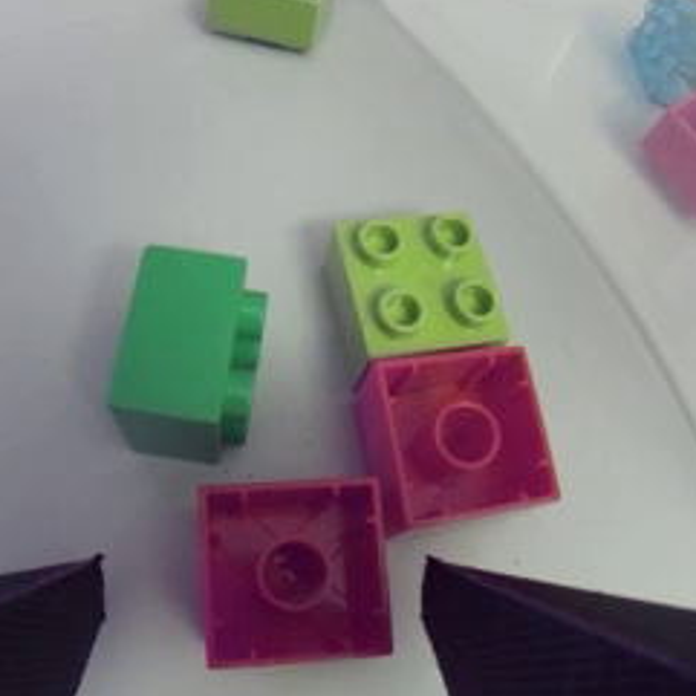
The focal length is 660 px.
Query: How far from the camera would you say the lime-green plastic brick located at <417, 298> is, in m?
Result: 0.125 m from the camera.
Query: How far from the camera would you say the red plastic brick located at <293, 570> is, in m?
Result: 0.113 m from the camera.
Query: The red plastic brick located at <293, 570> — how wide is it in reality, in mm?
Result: It measures about 31 mm.
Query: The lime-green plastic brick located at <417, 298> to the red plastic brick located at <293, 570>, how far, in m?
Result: Approximately 0.057 m.
